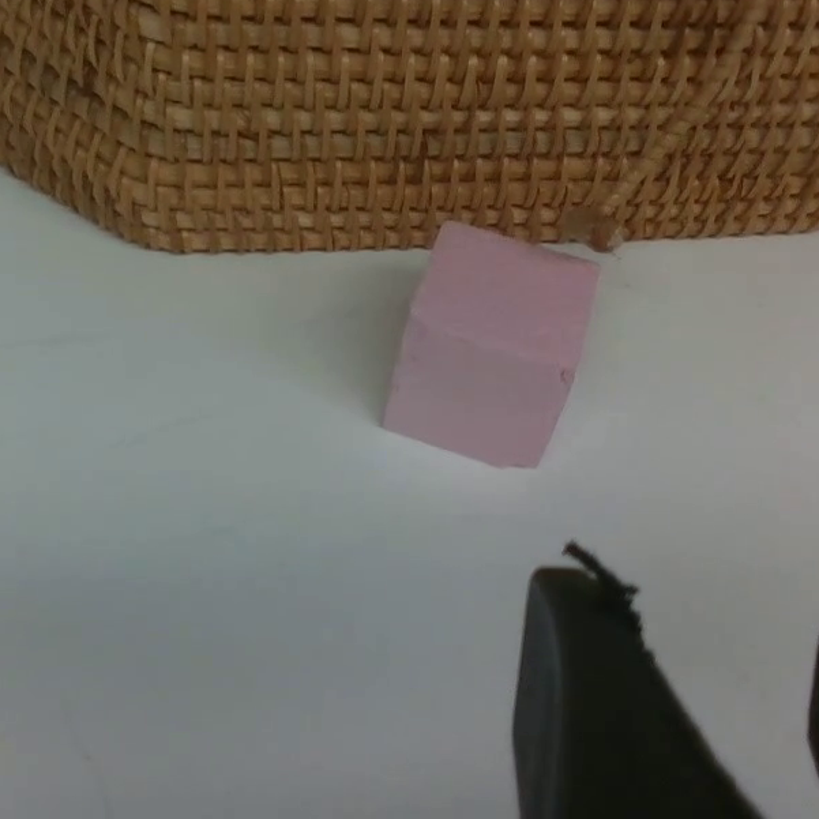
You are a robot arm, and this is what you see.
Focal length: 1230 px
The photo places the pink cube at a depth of 25 centimeters.
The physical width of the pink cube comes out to 3 centimeters.
